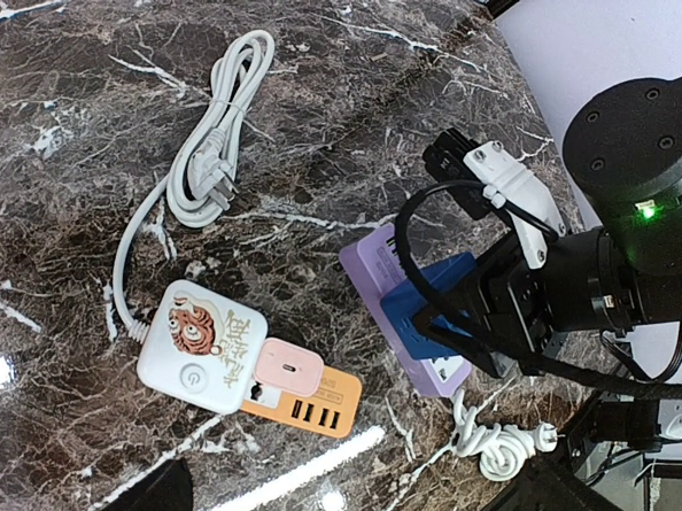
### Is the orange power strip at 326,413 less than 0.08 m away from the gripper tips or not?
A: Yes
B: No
B

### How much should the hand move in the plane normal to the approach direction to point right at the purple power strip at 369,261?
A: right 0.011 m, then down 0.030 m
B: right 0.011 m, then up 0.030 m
A

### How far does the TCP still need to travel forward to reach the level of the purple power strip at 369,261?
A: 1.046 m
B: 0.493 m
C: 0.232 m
C

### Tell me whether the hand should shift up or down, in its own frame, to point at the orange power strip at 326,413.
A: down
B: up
A

